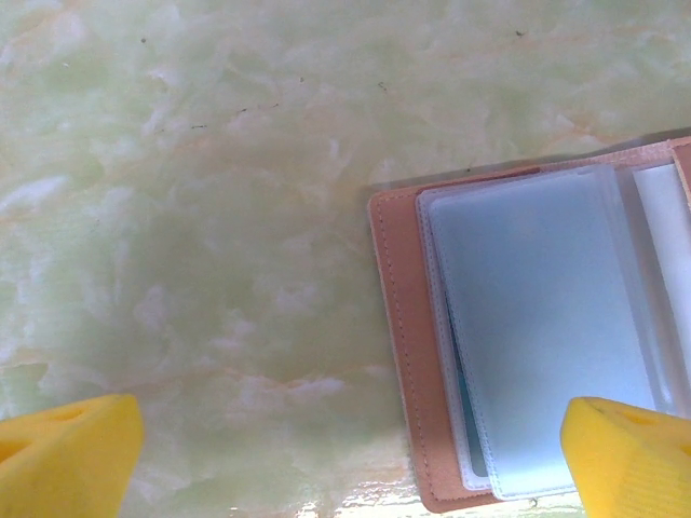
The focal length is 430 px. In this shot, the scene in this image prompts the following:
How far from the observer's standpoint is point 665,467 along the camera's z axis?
0.065 meters

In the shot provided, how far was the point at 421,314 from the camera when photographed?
0.141m

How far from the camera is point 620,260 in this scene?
13.7 cm

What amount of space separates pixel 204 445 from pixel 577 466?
0.112 m

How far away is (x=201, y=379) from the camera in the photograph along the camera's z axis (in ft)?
0.473

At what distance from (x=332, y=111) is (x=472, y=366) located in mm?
99

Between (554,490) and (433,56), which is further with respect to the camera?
(433,56)

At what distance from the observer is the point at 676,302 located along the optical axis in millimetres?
137

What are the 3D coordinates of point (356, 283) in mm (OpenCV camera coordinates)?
(4, 8, 145)

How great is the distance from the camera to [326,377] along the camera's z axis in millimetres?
143

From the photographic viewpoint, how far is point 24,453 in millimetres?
65

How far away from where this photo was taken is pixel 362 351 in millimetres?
143

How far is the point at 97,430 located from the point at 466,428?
0.341 ft

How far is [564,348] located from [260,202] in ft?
0.365

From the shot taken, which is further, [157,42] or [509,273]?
[157,42]

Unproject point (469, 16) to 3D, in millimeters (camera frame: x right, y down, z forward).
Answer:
(45, -88, 153)

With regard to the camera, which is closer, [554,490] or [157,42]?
[554,490]
